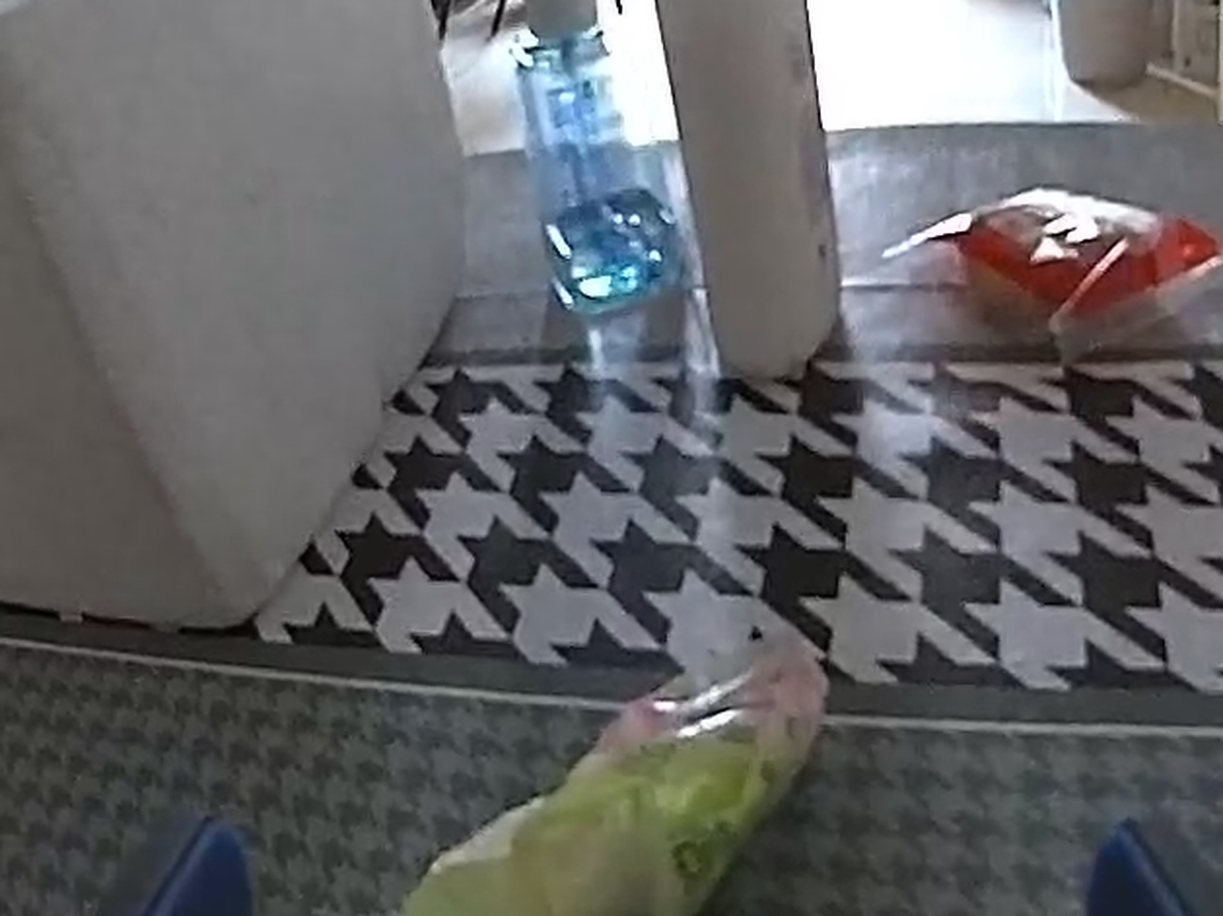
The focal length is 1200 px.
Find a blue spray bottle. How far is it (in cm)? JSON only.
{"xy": [597, 154], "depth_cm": 34.4}
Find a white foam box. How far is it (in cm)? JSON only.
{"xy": [102, 310], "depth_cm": 22.5}
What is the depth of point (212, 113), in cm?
25.0
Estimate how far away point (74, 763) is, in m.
0.257
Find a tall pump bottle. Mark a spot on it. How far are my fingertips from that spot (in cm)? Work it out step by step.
Where the fingertips would meet: pixel (674, 832), depth ≈ 12.9 cm
Tall pump bottle: pixel (743, 96), depth ≈ 27.9 cm
Ahead = object depth - fingertip depth = 27.9 - 12.9 = 15.0 cm
Right of the fingertips ≈ 1.8 cm
Down from the fingertips ≈ -13.6 cm
Distance = √(ahead² + right² + down²) = √(15.0² + 1.8² + (-13.6)²) = 20.3 cm
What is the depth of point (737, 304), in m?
0.314
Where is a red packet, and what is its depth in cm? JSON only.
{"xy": [1083, 261], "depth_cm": 30.7}
